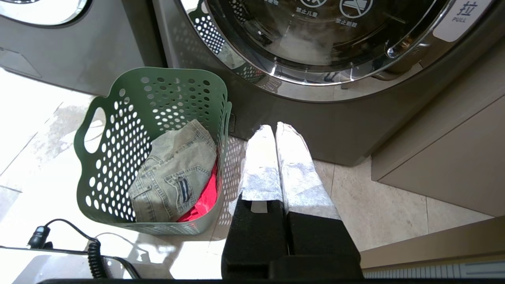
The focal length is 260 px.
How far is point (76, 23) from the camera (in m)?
0.659
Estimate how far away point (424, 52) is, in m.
0.464
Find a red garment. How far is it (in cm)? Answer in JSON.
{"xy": [207, 199], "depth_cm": 68.8}
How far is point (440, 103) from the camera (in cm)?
60.7
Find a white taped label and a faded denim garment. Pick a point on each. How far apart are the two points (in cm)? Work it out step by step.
White taped label: pixel (468, 12), depth ~ 39.8 cm
Faded denim garment: pixel (165, 189), depth ~ 64.1 cm
Difference in the image plane ~ 63.8 cm
Depth difference = 64.1 - 39.8 = 24.3 cm
Straight-line distance = sqrt(difference in the image plane**2 + depth difference**2) = sqrt(63.8**2 + 24.3**2) = 68.3 cm
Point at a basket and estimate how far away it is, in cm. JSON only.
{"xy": [160, 97], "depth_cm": 71.1}
